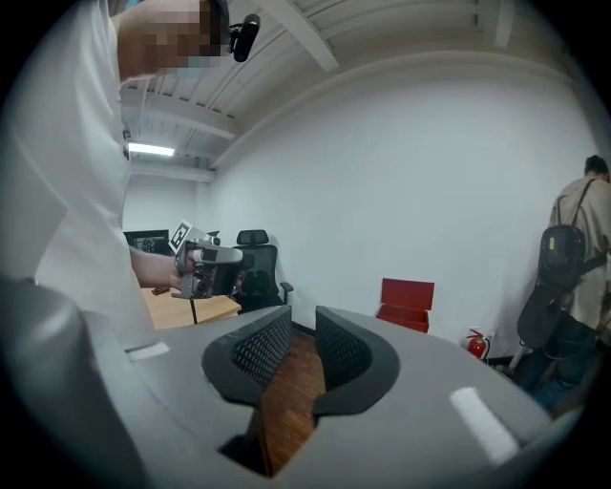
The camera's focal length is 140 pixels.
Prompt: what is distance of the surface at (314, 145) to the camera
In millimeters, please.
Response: 1069

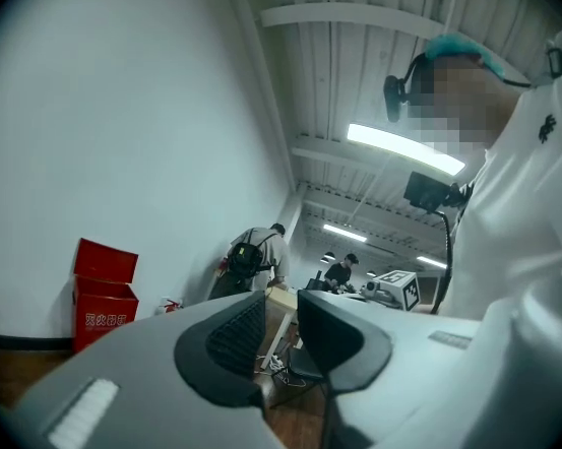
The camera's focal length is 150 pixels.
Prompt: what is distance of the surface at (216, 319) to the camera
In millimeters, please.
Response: 64

